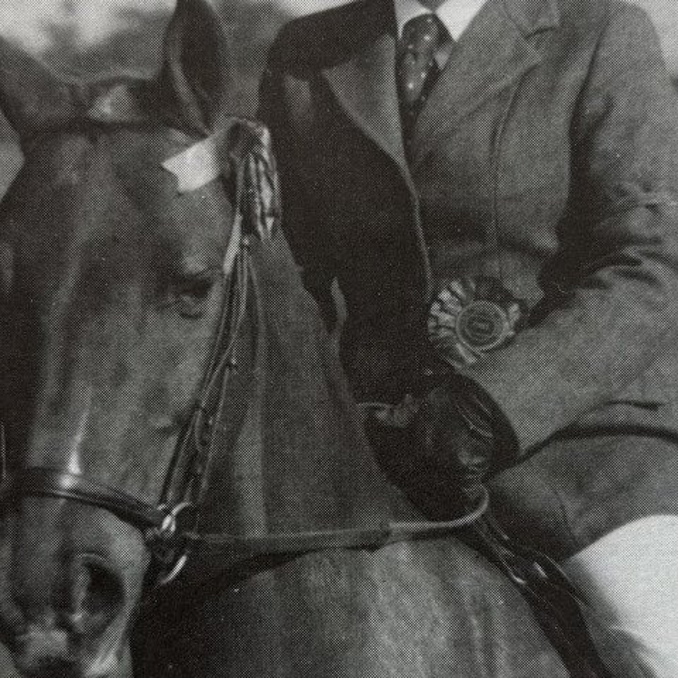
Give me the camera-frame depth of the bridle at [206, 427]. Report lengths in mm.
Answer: Around 1489 mm.
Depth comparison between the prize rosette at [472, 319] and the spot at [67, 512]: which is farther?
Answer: The prize rosette at [472, 319].
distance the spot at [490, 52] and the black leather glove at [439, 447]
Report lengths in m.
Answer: Around 0.492 m.
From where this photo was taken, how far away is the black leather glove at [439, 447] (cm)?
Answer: Around 156.4 cm.
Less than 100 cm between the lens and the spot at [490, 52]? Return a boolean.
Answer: False
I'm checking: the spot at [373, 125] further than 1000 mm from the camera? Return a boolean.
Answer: True
